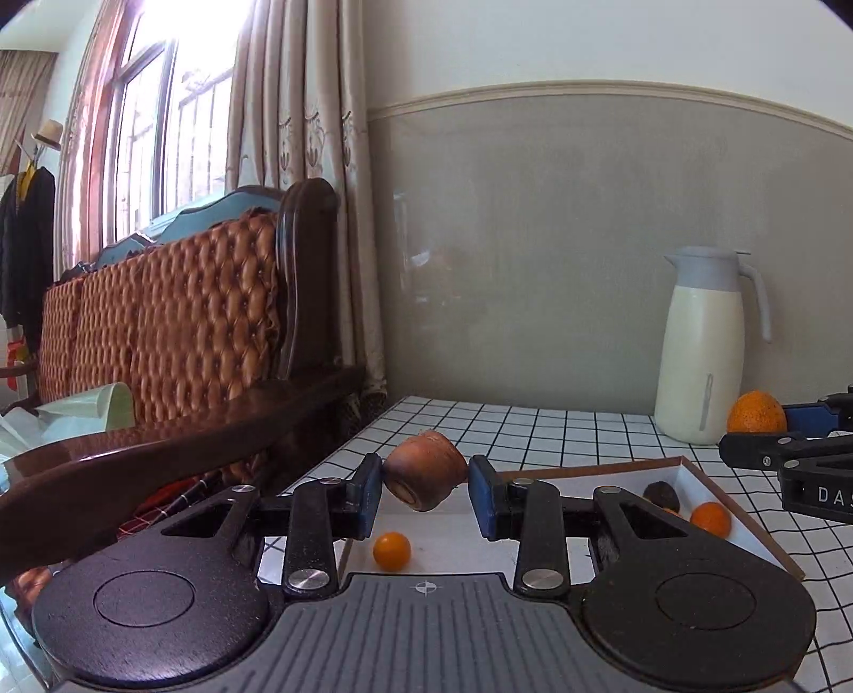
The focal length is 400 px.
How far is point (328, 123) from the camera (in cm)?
63.0
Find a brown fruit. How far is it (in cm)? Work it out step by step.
Pixel: (425, 467)
Opposite edges: (394, 495), (453, 444)
Apparent size = sqrt((453 - 394)**2 + (495 - 444)**2) = 78 px
True size ~ 2.9 cm
Depth = focal length * true size / apparent size = 400 * 2.9 / 78 = 14.9 cm
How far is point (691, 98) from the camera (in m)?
0.448
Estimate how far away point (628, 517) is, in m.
0.083
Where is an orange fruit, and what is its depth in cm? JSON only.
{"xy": [756, 412], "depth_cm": 15.4}
